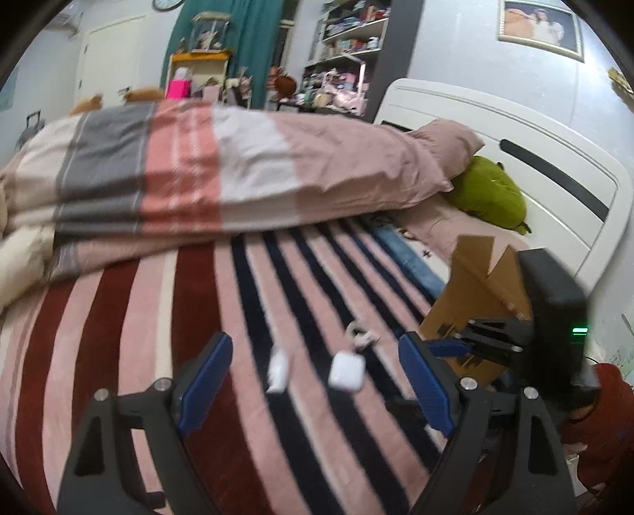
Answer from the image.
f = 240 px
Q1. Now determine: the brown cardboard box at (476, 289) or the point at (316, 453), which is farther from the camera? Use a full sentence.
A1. Looking at the brown cardboard box at (476, 289) and the point at (316, 453), the one further back is the brown cardboard box at (476, 289).

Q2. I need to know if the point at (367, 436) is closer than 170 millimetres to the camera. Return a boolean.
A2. false

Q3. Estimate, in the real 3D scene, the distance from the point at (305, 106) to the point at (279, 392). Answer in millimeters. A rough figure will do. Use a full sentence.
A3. The vector from the point at (305, 106) to the point at (279, 392) has a length of 1706 millimetres.

